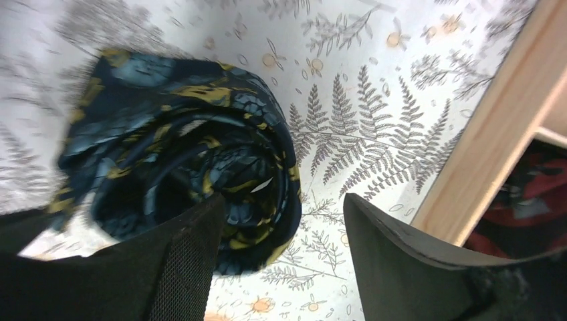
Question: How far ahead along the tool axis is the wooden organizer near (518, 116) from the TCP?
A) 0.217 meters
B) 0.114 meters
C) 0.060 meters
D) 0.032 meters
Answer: C

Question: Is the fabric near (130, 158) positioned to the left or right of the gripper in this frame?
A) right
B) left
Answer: B

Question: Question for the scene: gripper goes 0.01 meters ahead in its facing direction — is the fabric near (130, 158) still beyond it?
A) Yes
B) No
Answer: A

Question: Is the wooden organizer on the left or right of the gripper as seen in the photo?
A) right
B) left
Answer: A

